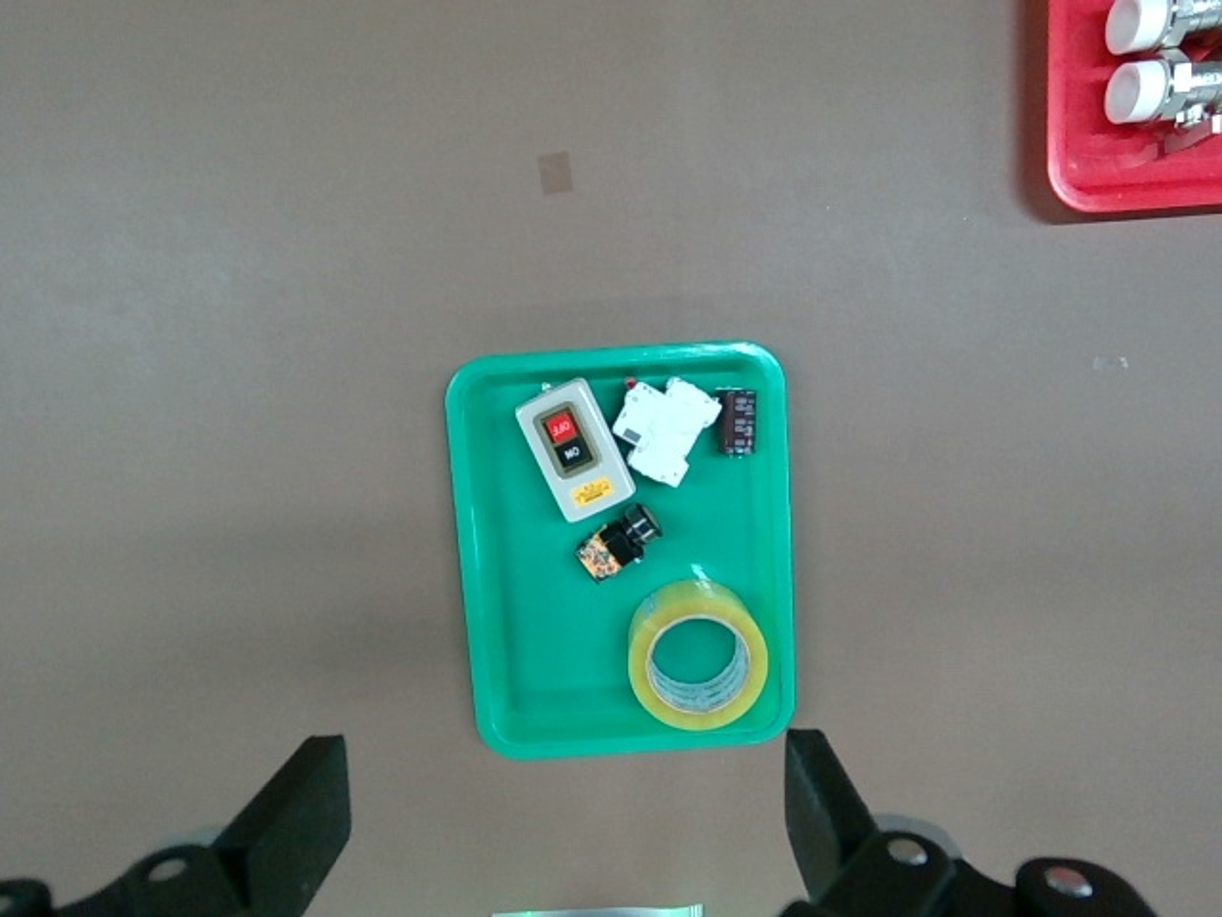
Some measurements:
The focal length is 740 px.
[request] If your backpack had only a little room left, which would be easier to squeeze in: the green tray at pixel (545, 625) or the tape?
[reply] the tape
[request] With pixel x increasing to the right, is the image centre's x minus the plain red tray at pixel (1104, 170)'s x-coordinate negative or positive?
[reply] negative
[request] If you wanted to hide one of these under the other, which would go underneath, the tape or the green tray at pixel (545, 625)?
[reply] the tape
